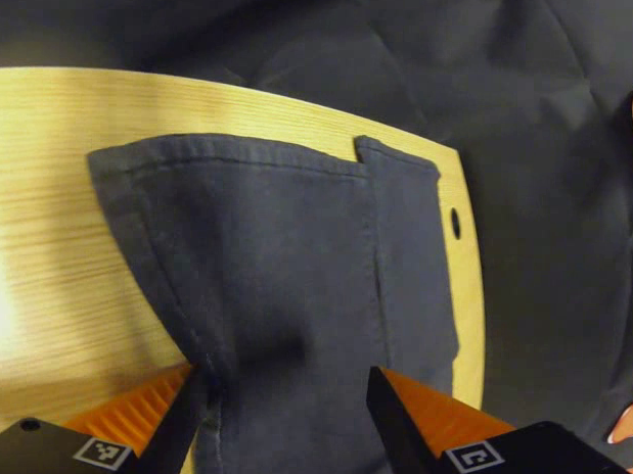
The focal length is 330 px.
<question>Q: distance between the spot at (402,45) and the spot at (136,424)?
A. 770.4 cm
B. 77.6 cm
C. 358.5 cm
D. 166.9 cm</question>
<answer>B</answer>
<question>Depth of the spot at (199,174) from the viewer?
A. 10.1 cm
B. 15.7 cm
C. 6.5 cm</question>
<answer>B</answer>
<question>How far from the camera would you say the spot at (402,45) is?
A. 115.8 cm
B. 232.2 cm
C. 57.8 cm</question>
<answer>C</answer>
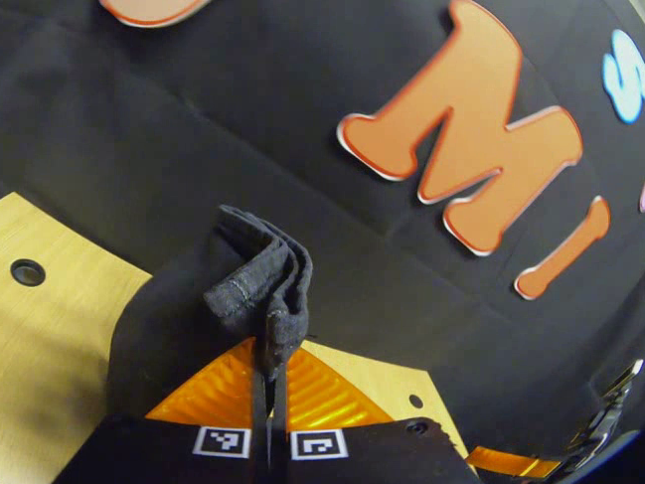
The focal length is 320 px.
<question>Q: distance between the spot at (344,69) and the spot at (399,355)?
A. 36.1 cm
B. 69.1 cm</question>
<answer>B</answer>
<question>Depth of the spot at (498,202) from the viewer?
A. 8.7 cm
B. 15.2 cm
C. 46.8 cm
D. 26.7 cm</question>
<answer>C</answer>
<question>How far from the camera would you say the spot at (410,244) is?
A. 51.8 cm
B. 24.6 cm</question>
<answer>A</answer>
